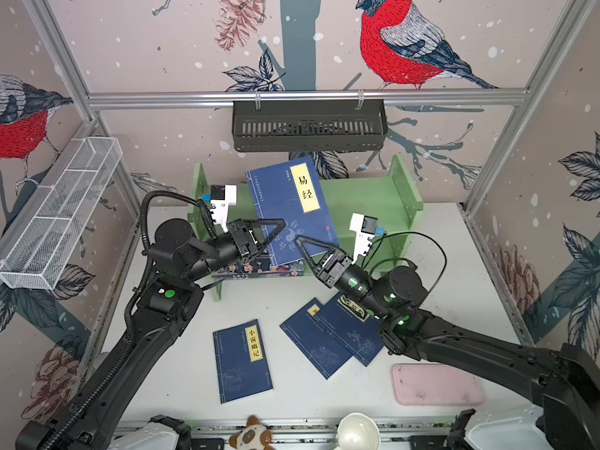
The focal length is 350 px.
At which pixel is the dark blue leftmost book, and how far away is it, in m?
(243, 366), 0.865 m
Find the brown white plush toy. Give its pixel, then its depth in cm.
(253, 443), 73.7 cm
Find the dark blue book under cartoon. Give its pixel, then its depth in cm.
(311, 328), 92.8 cm
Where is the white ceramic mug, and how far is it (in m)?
(358, 435), 0.758 m
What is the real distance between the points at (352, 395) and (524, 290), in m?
0.586
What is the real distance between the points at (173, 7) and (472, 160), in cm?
96.2
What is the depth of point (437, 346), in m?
0.541
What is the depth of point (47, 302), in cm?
81.7
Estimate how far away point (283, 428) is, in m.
0.806
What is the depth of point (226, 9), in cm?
81.2
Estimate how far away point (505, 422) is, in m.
0.557
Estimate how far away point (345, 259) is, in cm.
58.3
